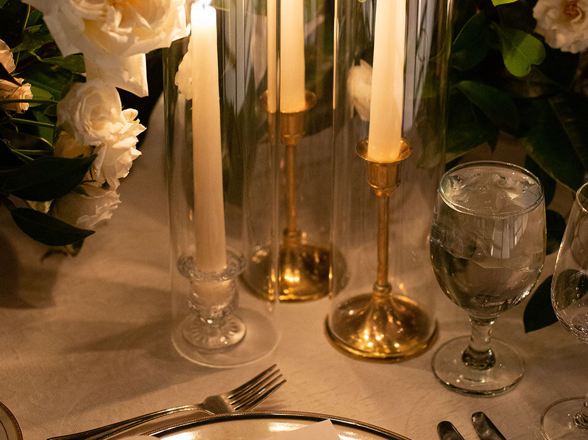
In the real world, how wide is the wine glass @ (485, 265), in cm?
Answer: 6.8 cm
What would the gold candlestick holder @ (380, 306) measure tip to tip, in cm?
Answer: 15.1 cm
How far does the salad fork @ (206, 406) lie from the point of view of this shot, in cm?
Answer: 89.9 cm
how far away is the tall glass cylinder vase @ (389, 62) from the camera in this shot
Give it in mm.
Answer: 927 mm
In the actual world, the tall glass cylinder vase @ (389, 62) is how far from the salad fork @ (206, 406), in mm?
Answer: 249 mm
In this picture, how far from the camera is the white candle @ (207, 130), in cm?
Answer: 92.9 cm
